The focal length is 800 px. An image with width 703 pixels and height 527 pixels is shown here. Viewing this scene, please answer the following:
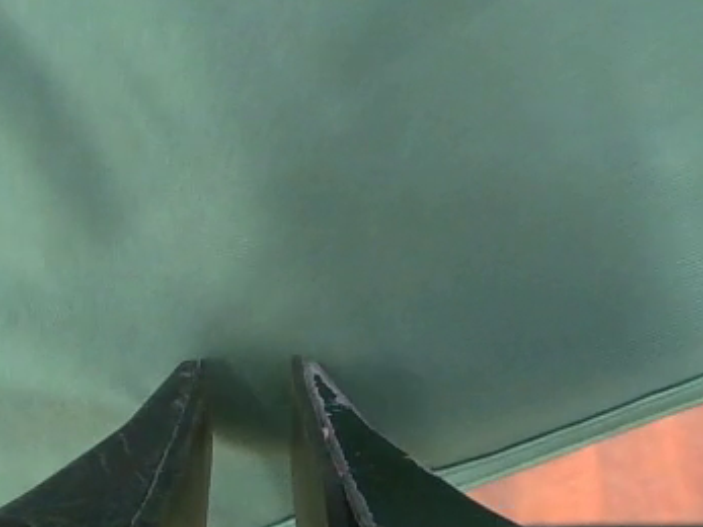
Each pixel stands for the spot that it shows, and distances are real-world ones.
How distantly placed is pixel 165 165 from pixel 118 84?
0.65 inches

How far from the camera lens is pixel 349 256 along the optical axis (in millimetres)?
148

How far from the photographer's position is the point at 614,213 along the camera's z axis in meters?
0.144

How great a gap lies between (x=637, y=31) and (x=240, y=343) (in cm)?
8.8

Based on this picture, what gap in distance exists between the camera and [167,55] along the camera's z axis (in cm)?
13.6

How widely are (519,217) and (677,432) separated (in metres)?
0.054

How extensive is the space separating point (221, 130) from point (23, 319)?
0.058m

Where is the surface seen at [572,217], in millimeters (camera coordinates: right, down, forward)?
(38, -8, 144)

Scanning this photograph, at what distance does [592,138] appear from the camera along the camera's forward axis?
0.456 ft

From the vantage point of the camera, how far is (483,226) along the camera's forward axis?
145 millimetres

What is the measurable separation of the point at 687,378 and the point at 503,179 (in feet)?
0.171

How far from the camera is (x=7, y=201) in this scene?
0.482 feet

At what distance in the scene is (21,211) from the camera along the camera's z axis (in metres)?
0.148

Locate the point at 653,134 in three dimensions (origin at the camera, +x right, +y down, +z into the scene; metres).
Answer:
(0.049, -0.021, 0.139)

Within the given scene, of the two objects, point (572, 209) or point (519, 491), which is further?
point (519, 491)

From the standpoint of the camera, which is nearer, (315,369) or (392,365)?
(315,369)

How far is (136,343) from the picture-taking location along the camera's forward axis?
0.157m

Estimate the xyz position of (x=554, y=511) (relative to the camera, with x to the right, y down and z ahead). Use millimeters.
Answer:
(41, 51, 167)

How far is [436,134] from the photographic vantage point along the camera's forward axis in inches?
5.50

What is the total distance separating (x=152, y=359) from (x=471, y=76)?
0.267ft
